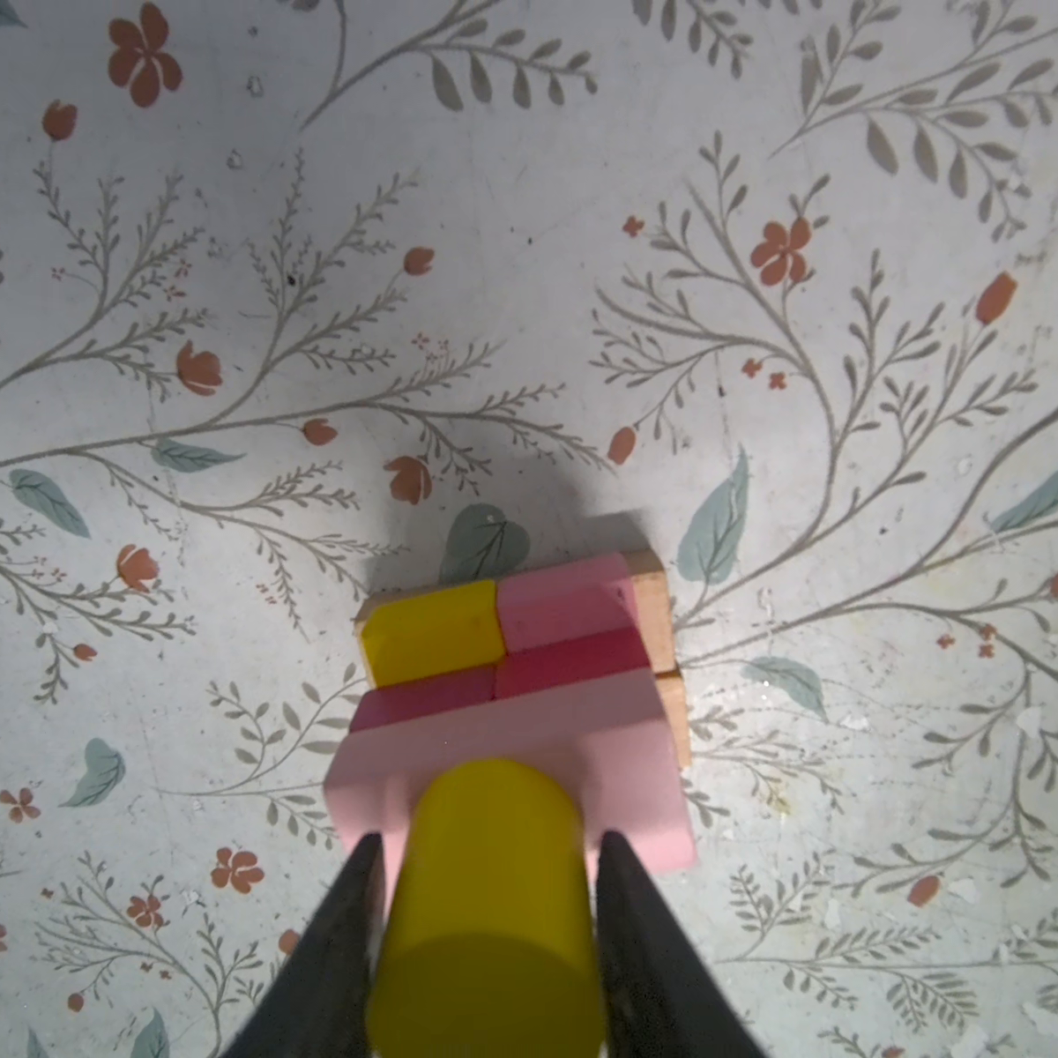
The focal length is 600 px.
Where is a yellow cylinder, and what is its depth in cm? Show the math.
Pixel: (488, 906)
Endpoints: (391, 908), (591, 908)
Size in the image = 591 - 391 = 200 px
Real size ≈ 2.6 cm
Distance = focal length × real size / size in the image = 600 × 2.6 / 200 = 7.8 cm
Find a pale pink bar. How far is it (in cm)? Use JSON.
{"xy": [524, 722], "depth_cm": 10.2}
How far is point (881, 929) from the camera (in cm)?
17.7
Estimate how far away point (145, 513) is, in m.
0.15
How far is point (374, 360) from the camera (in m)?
0.14
